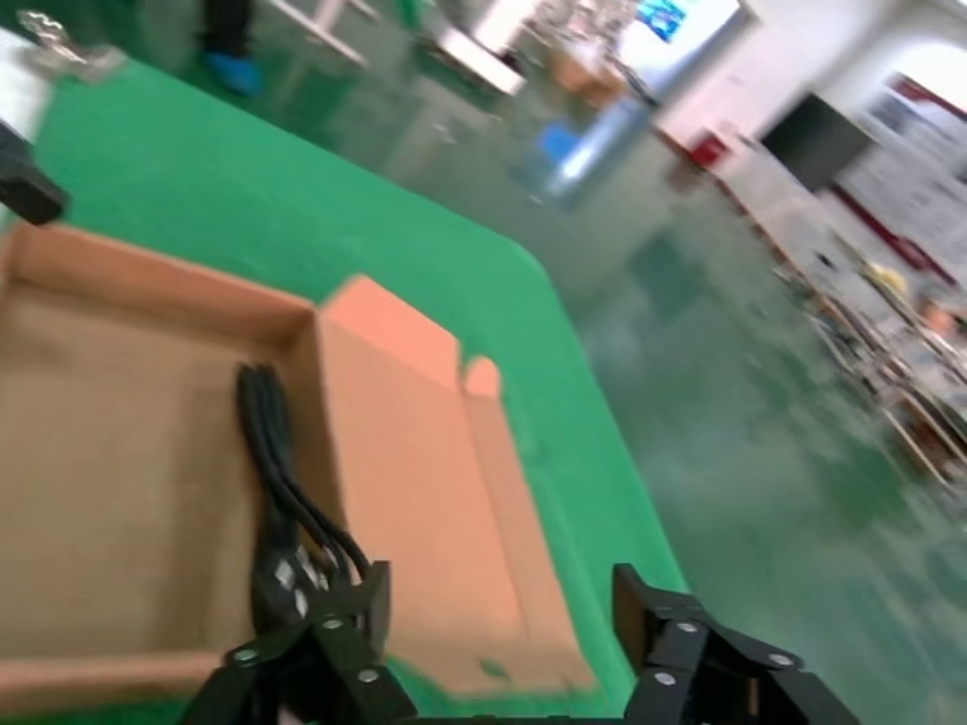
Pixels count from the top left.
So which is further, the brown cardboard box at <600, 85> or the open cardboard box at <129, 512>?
The brown cardboard box
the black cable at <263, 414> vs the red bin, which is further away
The red bin
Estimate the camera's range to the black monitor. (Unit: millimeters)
~5658 millimetres
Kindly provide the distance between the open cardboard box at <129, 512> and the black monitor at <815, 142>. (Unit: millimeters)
~6694 millimetres
